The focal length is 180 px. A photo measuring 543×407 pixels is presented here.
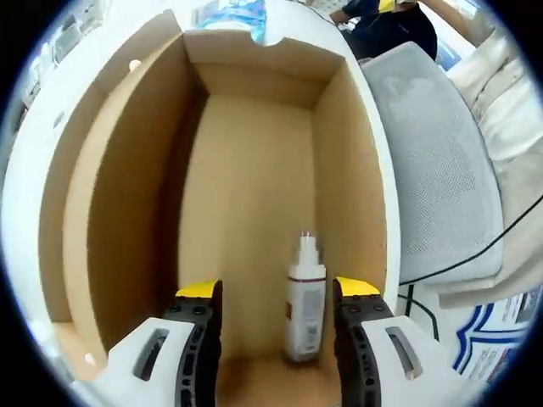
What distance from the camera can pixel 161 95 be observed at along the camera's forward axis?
0.324ft

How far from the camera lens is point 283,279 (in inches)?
5.93

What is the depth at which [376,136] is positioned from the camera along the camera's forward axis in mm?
97

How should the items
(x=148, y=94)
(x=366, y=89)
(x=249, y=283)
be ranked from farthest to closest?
(x=249, y=283)
(x=366, y=89)
(x=148, y=94)

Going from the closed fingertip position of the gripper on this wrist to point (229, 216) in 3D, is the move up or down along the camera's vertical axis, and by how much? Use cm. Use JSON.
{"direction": "up", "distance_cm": 3.8}

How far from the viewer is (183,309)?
67 mm

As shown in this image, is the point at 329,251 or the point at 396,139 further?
the point at 396,139

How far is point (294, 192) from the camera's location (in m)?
0.172

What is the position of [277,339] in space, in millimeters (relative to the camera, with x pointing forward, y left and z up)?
(134, 0, -132)

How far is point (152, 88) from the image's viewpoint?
3.29 inches

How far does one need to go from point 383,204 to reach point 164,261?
6.61 inches

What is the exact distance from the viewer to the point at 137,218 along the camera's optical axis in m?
0.093

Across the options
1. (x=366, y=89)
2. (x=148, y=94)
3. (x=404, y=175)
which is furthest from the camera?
(x=404, y=175)

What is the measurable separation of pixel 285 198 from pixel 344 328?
0.407ft

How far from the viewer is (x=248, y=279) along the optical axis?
14.3cm

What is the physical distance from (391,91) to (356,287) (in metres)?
0.363

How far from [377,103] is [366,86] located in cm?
23.7

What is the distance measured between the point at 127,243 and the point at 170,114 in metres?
0.110

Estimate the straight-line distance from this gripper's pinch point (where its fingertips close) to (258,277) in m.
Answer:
0.030

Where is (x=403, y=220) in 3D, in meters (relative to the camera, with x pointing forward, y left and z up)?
(0.222, -0.190, -0.027)

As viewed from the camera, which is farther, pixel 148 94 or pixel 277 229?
pixel 277 229

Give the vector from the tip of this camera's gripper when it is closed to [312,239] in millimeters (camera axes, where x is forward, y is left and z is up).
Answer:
(20, -31, 19)

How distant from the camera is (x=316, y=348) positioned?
0.371ft

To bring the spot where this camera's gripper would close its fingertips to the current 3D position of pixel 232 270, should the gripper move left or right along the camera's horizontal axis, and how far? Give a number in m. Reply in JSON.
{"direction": "left", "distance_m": 0.036}

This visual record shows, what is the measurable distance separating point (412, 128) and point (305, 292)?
31.6 centimetres

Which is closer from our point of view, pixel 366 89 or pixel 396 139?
pixel 366 89

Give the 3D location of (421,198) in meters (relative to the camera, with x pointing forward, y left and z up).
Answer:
(0.210, -0.219, 0.005)
